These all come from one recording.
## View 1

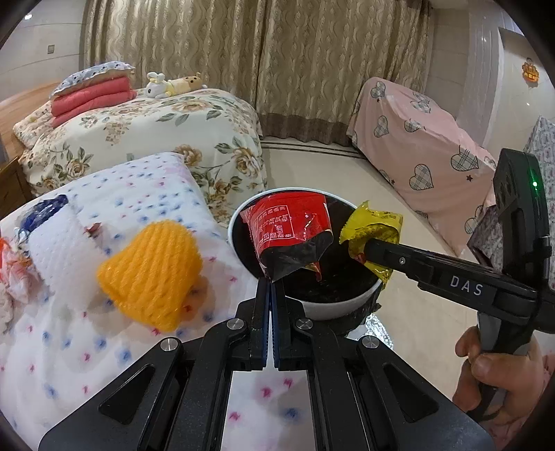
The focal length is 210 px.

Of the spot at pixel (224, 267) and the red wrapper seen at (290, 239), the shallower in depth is the red wrapper seen at (290, 239).
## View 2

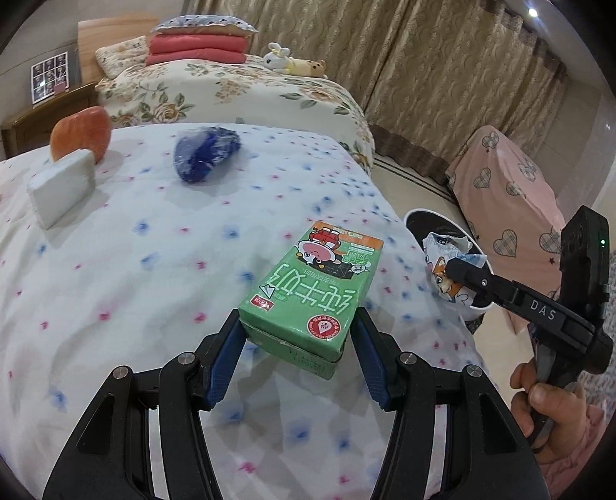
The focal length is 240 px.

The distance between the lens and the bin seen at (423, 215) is 36.2 centimetres.
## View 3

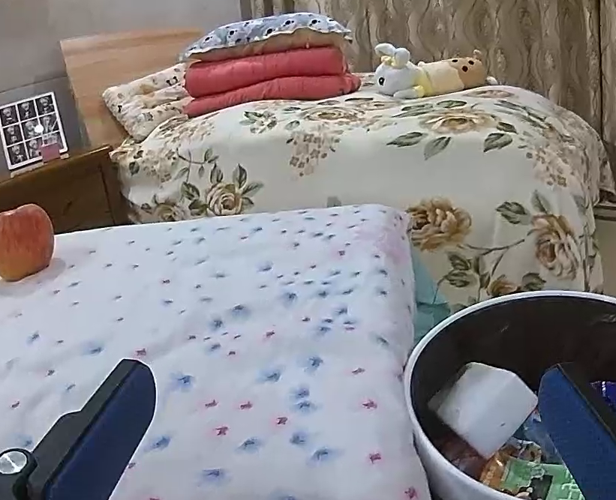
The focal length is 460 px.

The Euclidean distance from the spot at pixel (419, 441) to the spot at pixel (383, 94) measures 129.6 centimetres.
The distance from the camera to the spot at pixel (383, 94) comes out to 136.2 centimetres.
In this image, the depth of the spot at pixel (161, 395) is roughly 25.3 centimetres.
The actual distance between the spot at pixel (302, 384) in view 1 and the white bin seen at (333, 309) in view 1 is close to 8.4 centimetres.
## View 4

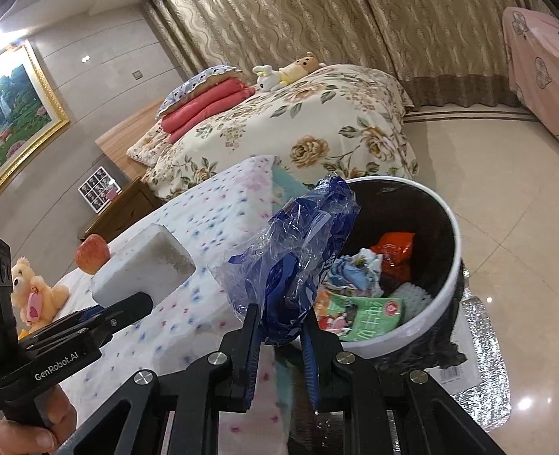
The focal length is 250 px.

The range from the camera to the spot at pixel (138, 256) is 14.9 centimetres.
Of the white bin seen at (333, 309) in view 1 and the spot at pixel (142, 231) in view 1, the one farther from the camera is the white bin seen at (333, 309) in view 1.
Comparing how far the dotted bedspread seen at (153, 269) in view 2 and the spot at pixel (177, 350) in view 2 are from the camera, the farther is the dotted bedspread seen at (153, 269) in view 2.
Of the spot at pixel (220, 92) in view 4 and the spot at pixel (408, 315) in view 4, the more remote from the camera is the spot at pixel (220, 92) in view 4.
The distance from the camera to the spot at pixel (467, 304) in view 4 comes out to 32.2 centimetres.
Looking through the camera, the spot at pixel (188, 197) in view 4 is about 45.5 centimetres away.
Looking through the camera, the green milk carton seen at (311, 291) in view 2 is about 10.8 centimetres away.
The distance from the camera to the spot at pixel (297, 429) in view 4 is 30.9 centimetres.
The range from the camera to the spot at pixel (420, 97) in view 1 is 128.3 centimetres.
